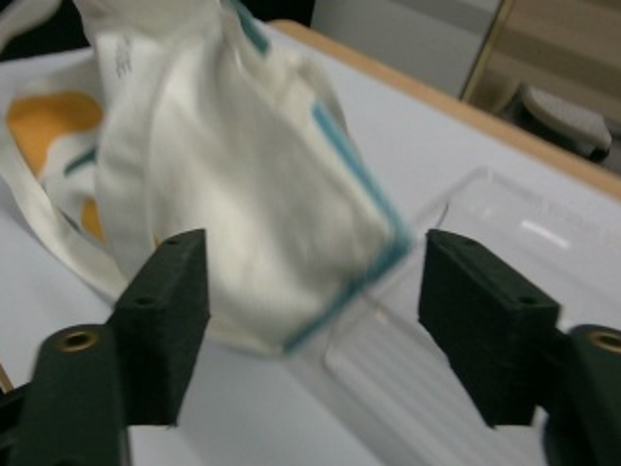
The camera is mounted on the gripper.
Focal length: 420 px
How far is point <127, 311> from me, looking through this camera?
approx. 0.066 m
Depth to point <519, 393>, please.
approx. 0.075 m
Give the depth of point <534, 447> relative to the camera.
approx. 0.244 m
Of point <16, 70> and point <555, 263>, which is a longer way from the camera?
point <16, 70>
